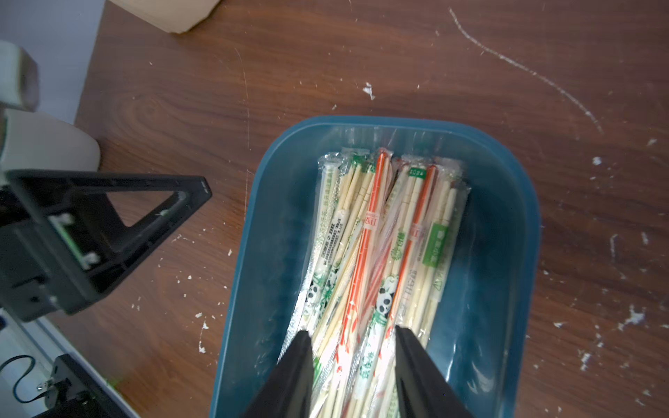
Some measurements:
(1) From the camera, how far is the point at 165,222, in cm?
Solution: 15.8 centimeters
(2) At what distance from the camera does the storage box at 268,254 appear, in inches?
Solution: 7.2 inches
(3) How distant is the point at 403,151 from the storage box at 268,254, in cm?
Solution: 12.3 centimeters
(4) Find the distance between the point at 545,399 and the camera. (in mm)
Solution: 153 millimeters
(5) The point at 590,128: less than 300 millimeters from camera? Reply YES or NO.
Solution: YES
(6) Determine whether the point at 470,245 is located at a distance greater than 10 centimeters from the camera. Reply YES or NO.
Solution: YES
